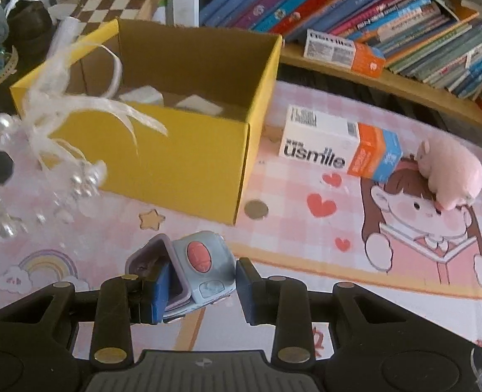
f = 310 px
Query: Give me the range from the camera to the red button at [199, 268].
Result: 141 millimetres
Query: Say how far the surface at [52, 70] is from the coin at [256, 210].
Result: 236 millimetres
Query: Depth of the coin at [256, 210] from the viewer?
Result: 324 millimetres
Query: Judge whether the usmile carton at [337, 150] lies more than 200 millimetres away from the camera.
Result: yes
